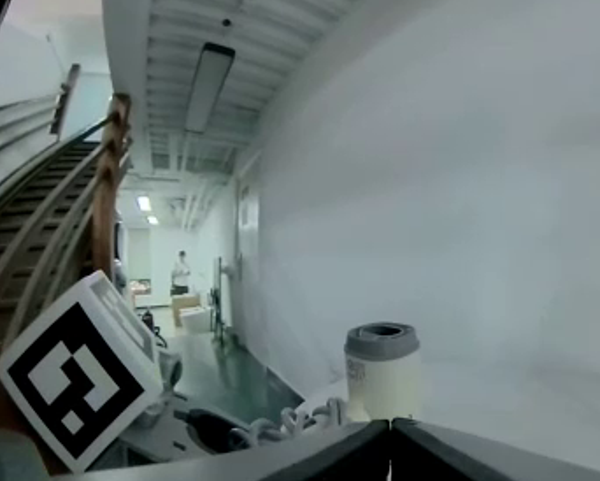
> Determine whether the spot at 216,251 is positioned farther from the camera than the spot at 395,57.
Yes
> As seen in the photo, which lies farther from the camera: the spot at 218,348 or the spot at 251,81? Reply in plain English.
Given the spot at 218,348 and the spot at 251,81, the farther one from the lens is the spot at 218,348.
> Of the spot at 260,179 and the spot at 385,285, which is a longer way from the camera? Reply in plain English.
Out of the spot at 260,179 and the spot at 385,285, the one further from the camera is the spot at 260,179.
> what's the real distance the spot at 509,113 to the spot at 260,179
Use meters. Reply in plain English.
The spot at 509,113 and the spot at 260,179 sit about 2.56 m from each other.
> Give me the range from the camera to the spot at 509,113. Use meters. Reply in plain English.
From the lens, the spot at 509,113 is about 0.59 m away.
